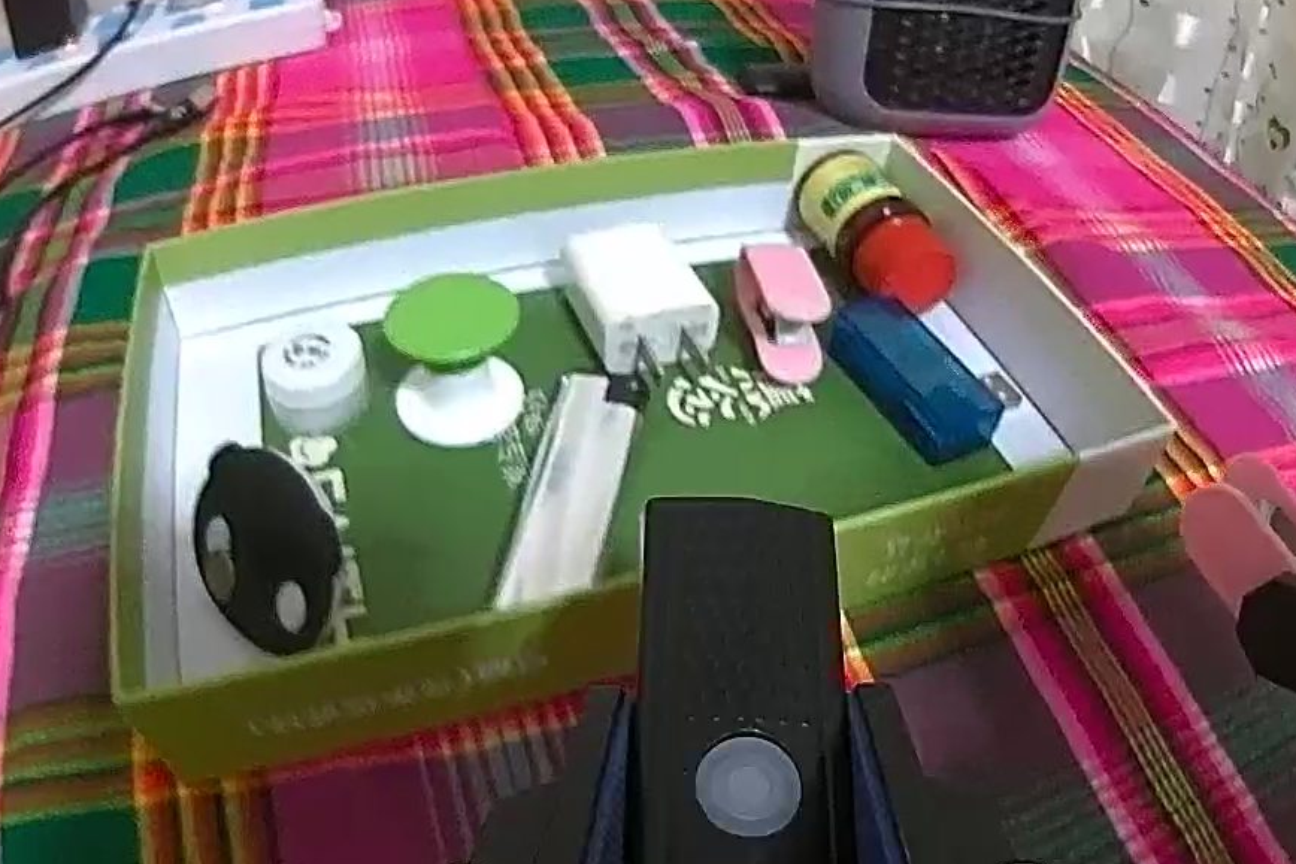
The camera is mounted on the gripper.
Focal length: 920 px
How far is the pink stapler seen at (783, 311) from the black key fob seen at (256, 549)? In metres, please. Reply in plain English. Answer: A string stretched from the pink stapler seen at (783, 311) to the black key fob seen at (256, 549) would measure 0.141 metres.
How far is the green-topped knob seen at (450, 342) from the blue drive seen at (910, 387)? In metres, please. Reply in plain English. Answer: A string stretched from the green-topped knob seen at (450, 342) to the blue drive seen at (910, 387) would measure 0.116 metres.
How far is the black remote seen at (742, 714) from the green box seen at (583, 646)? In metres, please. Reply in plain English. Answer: A string stretched from the black remote seen at (742, 714) to the green box seen at (583, 646) would measure 0.066 metres.
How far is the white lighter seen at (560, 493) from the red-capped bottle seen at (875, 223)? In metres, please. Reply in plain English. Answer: A string stretched from the white lighter seen at (560, 493) to the red-capped bottle seen at (875, 223) would measure 0.129 metres.
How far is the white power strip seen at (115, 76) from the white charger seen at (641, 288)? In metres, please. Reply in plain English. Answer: A string stretched from the white power strip seen at (115, 76) to the white charger seen at (641, 288) would measure 0.325 metres.
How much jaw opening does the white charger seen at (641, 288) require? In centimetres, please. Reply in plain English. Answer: The real width of the white charger seen at (641, 288) is roughly 3.5 centimetres.
